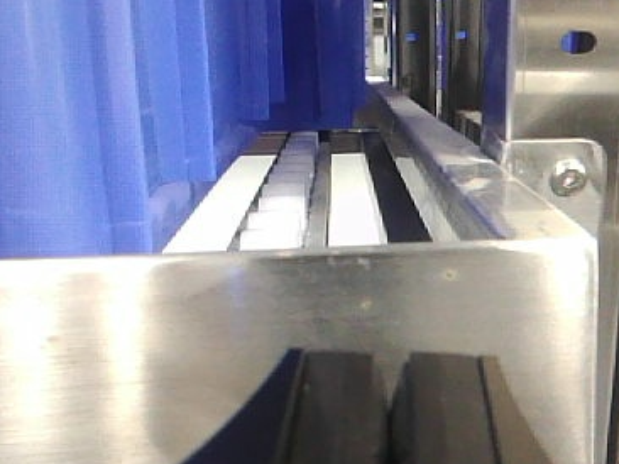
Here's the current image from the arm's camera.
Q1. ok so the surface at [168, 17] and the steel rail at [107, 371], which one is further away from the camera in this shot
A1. The surface at [168, 17]

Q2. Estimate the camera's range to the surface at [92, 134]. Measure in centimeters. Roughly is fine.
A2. 20 centimeters

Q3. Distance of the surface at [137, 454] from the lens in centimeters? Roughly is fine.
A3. 18 centimeters

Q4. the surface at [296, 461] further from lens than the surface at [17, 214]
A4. No

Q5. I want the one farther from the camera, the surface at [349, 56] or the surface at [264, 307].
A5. The surface at [349, 56]

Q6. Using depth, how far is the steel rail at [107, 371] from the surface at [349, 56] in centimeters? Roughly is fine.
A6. 52 centimeters

